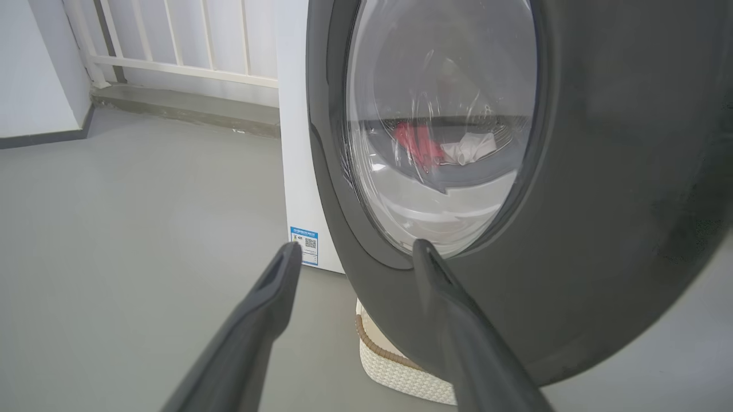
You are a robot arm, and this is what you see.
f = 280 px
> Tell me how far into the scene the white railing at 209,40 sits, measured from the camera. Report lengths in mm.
1078 mm.
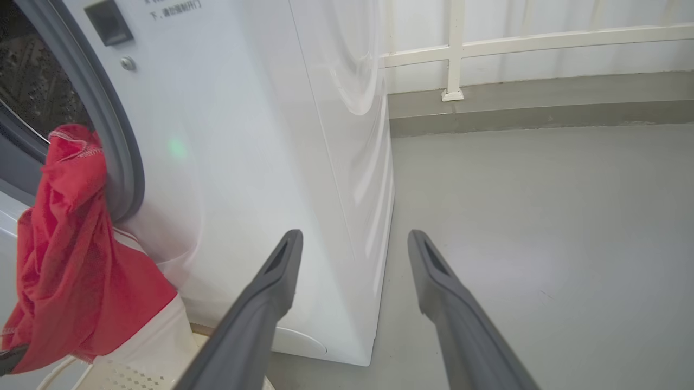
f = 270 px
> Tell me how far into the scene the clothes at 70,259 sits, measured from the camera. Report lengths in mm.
221 mm.
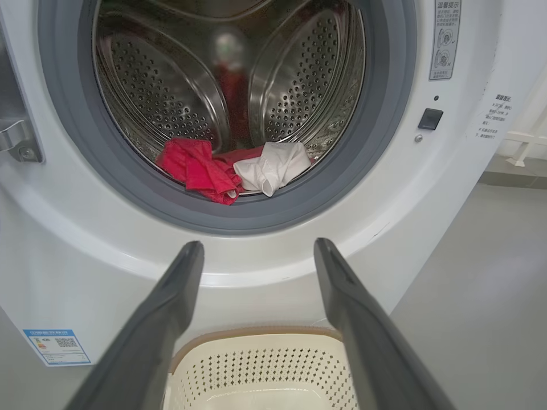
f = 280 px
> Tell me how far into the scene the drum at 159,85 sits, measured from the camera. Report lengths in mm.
510 mm.
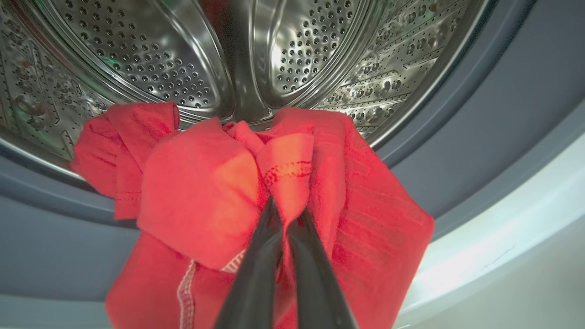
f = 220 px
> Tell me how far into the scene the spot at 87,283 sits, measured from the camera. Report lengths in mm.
127 mm.
